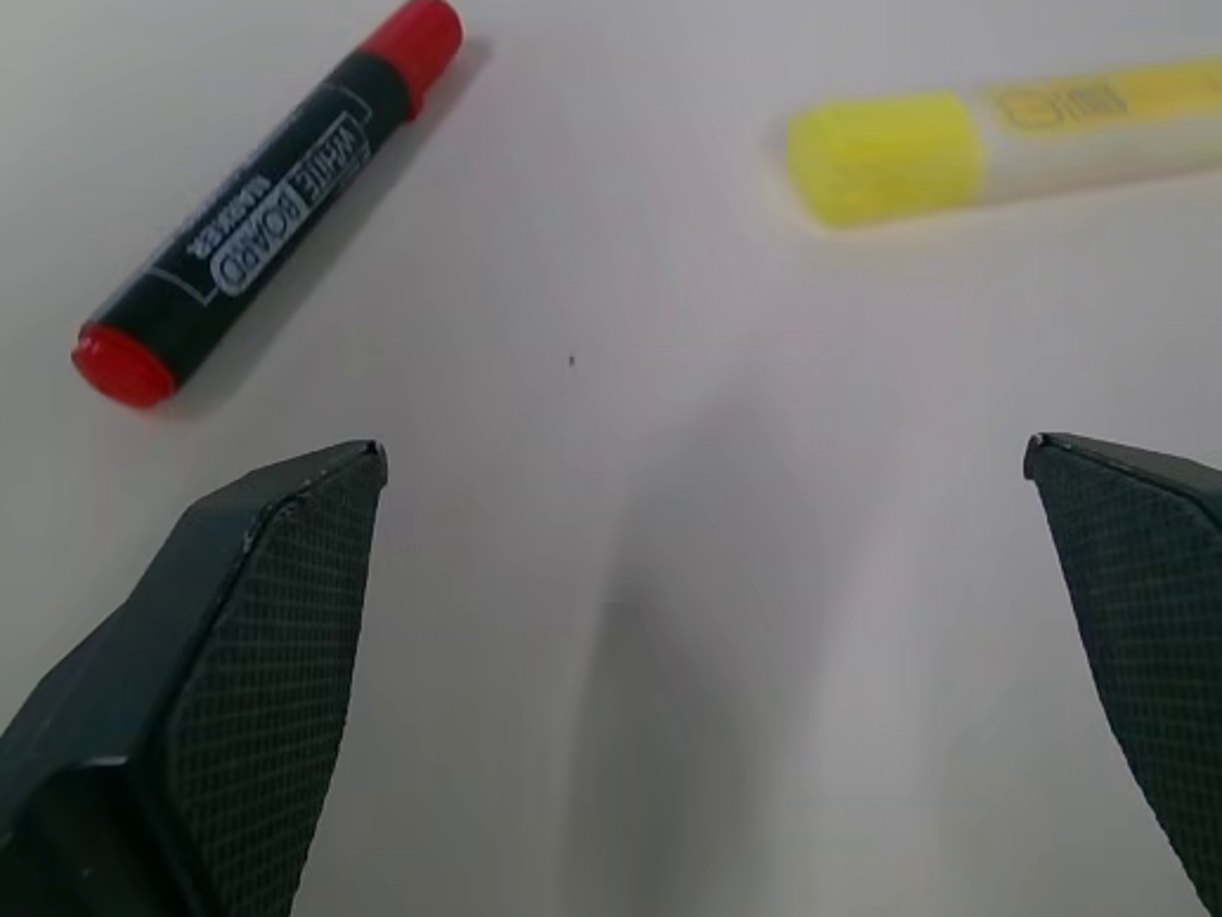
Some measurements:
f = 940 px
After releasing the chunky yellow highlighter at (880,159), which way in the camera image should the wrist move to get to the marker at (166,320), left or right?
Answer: left
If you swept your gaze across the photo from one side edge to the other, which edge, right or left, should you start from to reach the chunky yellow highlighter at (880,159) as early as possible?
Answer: right
